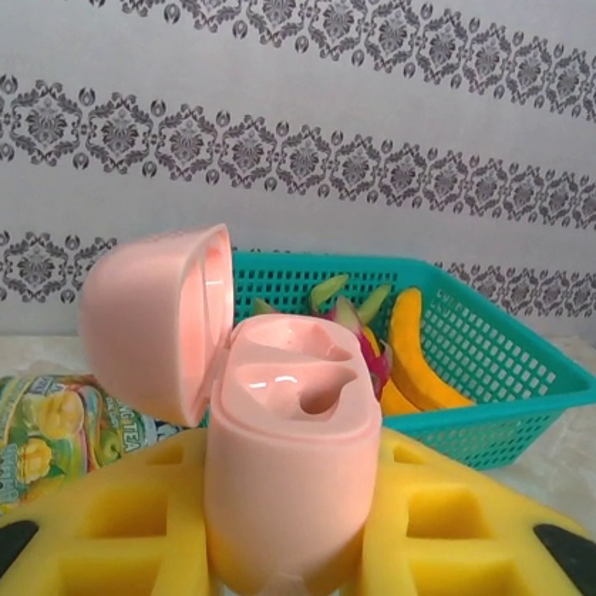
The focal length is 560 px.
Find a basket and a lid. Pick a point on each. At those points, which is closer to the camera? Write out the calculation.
Basket: at (521, 381), depth ≈ 52.6 cm
Lid: at (157, 303), depth ≈ 6.1 cm
Depths: 6.1 < 52.6
Closer: lid
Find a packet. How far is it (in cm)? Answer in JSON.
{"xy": [50, 428], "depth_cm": 39.2}
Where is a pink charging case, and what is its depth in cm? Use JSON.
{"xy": [283, 383], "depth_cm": 7.6}
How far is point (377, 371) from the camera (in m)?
0.453
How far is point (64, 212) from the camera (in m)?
0.501
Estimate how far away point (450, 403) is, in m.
0.481
